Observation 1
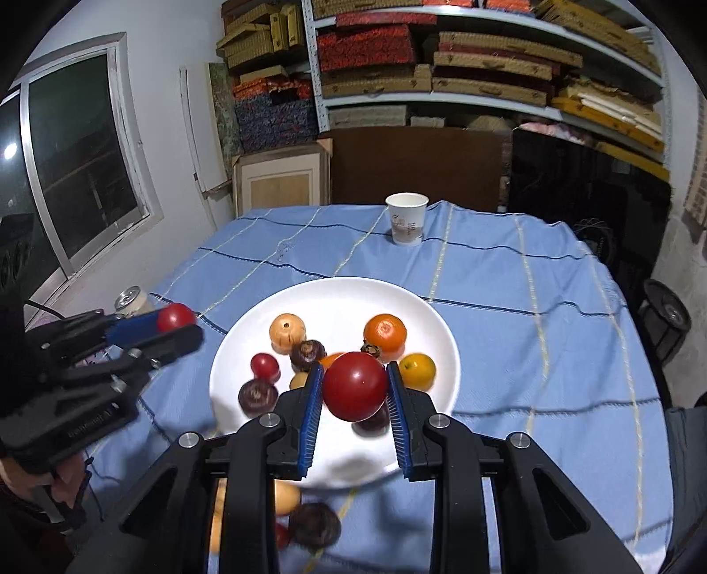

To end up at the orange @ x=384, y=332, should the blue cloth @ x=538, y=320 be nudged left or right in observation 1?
left
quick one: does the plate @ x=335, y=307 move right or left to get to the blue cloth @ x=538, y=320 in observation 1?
right
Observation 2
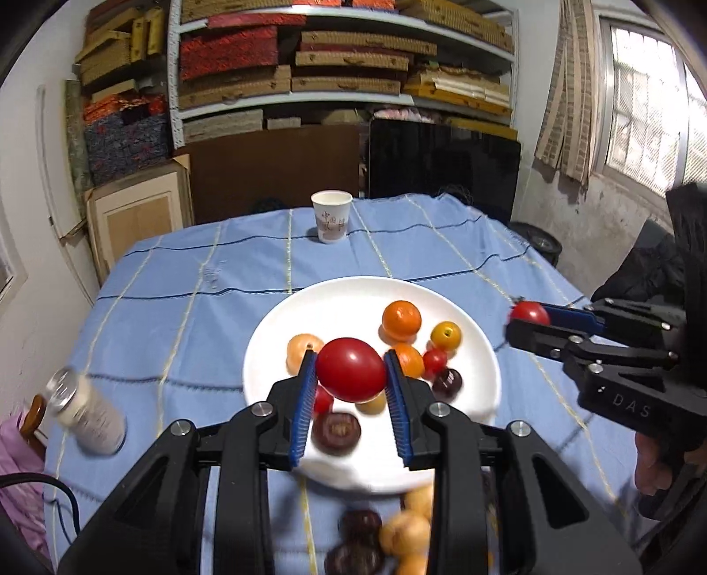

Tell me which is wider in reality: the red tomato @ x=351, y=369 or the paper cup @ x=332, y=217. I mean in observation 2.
paper cup
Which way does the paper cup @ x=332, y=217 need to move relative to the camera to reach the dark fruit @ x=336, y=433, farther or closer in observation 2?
closer
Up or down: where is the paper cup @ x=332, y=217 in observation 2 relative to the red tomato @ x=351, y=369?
up
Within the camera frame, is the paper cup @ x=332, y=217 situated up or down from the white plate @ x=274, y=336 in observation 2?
up
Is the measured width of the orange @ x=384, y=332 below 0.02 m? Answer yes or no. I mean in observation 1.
no
